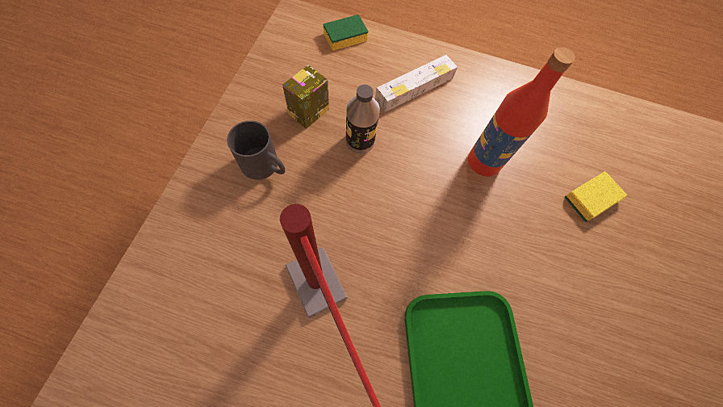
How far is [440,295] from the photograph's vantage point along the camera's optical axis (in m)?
0.646

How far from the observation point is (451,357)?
2.041 feet

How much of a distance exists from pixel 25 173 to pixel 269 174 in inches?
59.52

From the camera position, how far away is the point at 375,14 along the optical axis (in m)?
2.045

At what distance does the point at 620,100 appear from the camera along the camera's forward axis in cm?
87.1

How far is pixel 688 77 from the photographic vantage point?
1.990m

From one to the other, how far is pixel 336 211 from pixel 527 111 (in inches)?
15.13

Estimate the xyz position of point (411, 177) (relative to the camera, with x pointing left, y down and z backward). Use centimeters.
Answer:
(-10.7, -5.6, -75.8)

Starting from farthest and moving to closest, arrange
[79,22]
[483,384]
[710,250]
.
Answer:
[79,22]
[710,250]
[483,384]

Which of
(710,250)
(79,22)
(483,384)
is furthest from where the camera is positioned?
(79,22)

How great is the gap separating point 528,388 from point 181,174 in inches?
29.62

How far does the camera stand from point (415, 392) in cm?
58.3

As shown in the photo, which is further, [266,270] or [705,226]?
[705,226]

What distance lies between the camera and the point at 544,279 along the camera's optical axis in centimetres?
68.8

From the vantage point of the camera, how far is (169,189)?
716 millimetres

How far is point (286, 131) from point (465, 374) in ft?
1.943

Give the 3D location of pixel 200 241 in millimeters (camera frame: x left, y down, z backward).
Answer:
(305, 73, -679)

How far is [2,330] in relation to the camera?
51.65 inches

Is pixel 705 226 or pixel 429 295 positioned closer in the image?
pixel 429 295

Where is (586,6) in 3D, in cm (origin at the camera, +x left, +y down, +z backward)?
(-136.3, -119.7, -217.2)

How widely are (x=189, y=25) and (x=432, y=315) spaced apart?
203.1 cm

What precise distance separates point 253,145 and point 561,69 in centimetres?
56.9

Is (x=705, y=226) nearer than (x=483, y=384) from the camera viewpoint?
No
